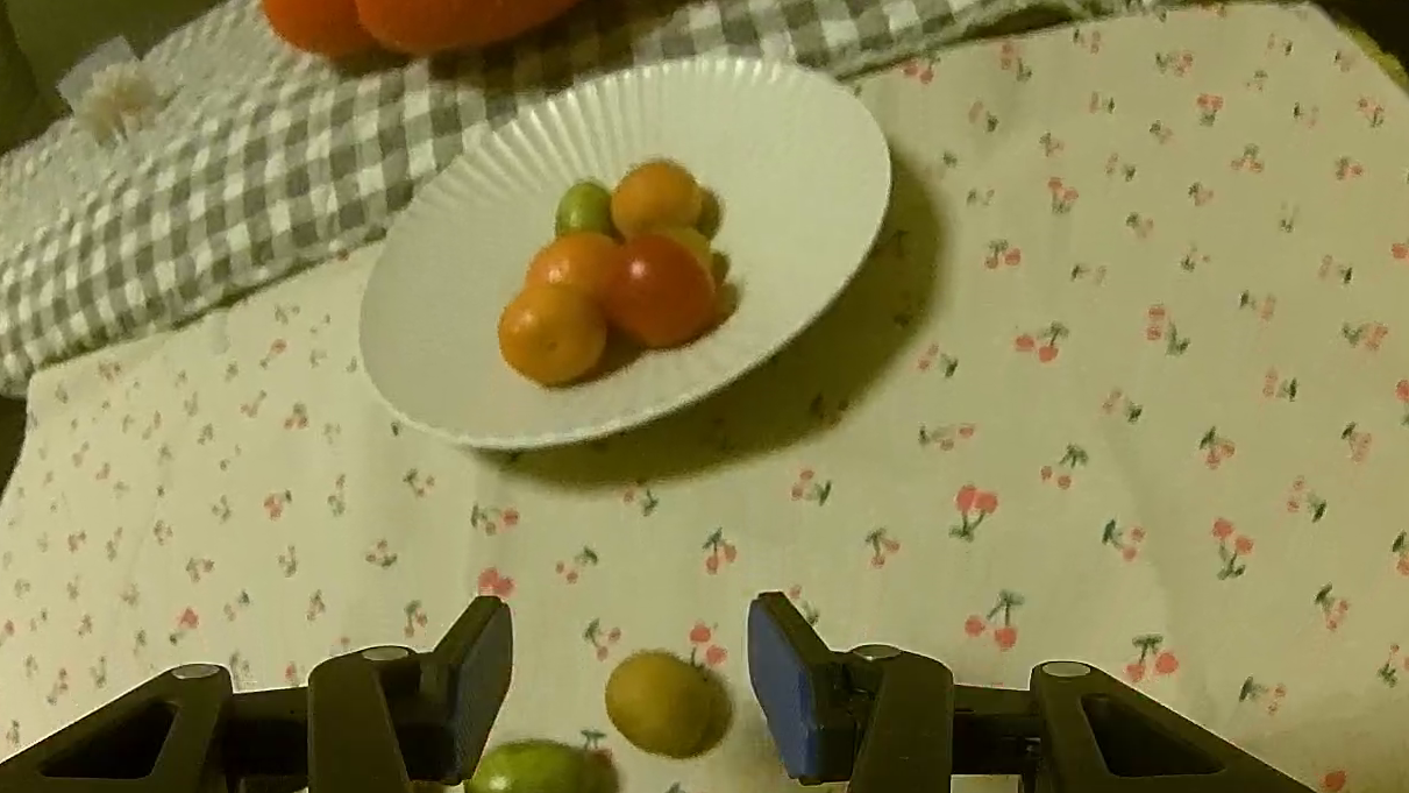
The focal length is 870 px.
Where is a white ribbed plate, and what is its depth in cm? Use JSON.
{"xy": [747, 115], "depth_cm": 34.6}
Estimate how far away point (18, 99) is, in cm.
91.2
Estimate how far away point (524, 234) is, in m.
0.37
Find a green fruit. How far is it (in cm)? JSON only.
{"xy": [532, 781], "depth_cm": 20.7}
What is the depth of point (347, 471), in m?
0.34
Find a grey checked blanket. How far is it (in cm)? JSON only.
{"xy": [221, 160], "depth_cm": 46.3}
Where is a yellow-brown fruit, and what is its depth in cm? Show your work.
Pixel: (667, 701)
Opposite edges: (609, 677), (713, 729)
Span in the image = √((713 - 609)² + (729 - 677)²) = 116 px
Real span ≈ 3.1 cm
Depth = focal length · real span / span in the image = 870 · 3.1 / 116 = 23.2 cm
